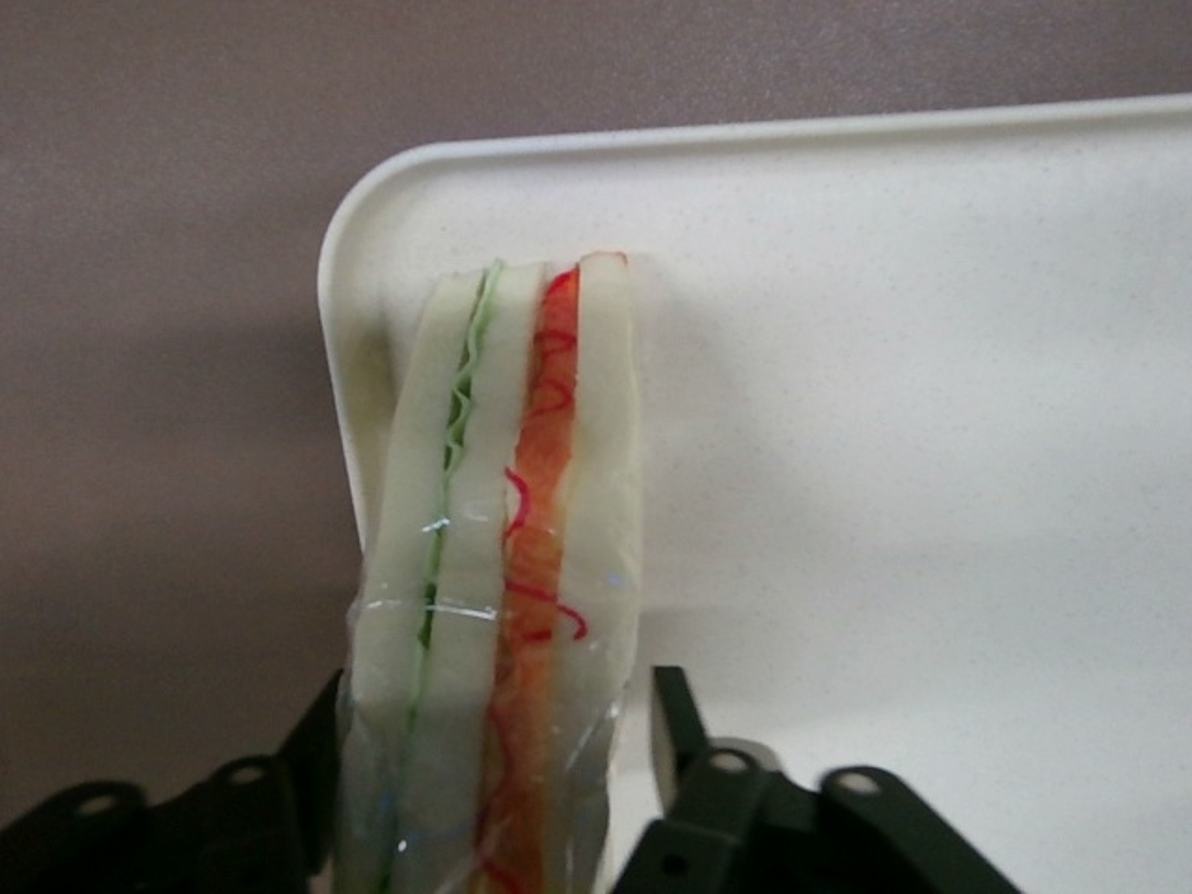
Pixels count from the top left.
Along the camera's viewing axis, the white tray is 178 millimeters out.
